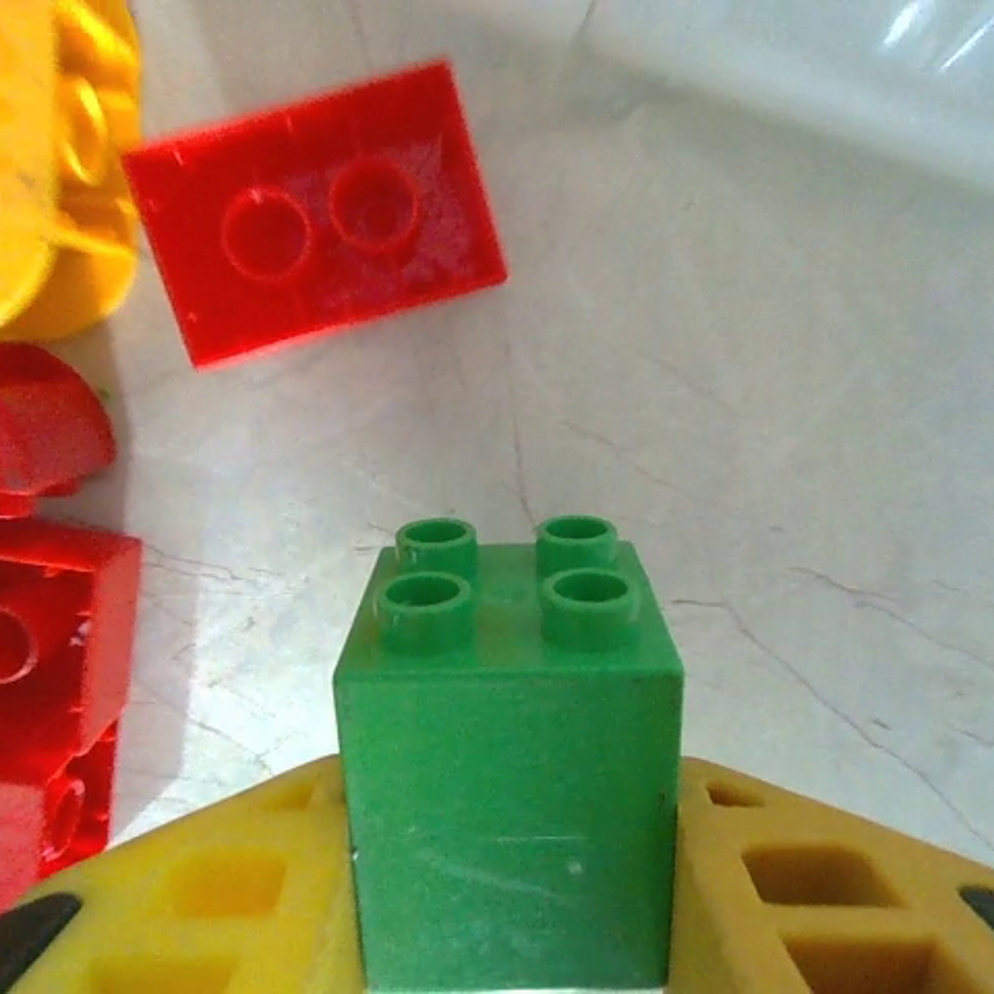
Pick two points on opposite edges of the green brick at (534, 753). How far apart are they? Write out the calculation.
True size ≈ 2.8 cm
Endpoints: (341, 757), (679, 751)
Size in pixels = √((679 − 341)² + (757 − 751)²) = 338 px
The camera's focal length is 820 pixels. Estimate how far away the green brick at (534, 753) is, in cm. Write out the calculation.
Depth = focal length × true size / size in pixels = 820 × 2.8 / 338 = 6.8 cm
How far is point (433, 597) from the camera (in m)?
0.08
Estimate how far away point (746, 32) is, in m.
0.14
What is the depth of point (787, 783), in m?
0.16
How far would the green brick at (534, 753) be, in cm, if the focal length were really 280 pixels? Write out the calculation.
Depth = focal length × true size / size in pixels = 280 × 2.8 / 338 = 2.3 cm
